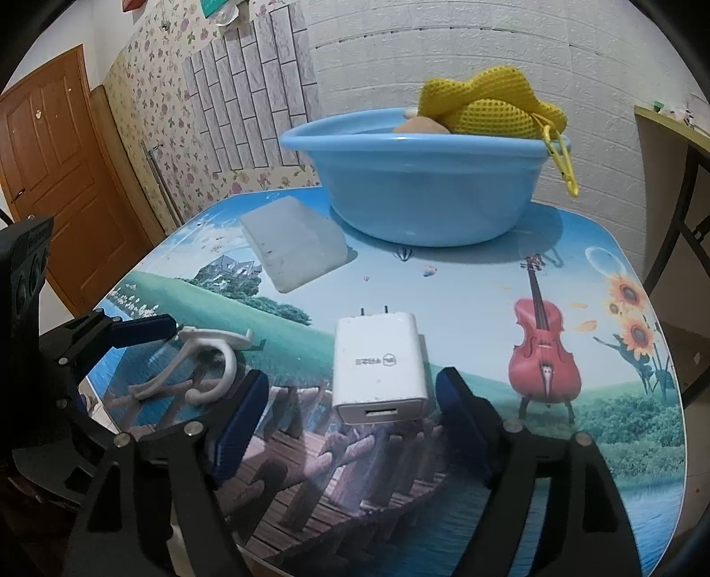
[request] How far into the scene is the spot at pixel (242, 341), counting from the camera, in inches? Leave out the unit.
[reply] 6.0
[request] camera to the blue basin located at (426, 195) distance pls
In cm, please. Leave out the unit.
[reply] 15.5
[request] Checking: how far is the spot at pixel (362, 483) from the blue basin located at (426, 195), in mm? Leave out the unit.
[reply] 158
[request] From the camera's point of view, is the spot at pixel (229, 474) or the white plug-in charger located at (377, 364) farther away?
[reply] white plug-in charger located at (377, 364)
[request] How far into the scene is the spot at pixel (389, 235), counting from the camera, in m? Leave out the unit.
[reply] 0.200
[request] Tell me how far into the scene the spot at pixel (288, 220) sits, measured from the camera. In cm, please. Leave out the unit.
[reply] 20.9
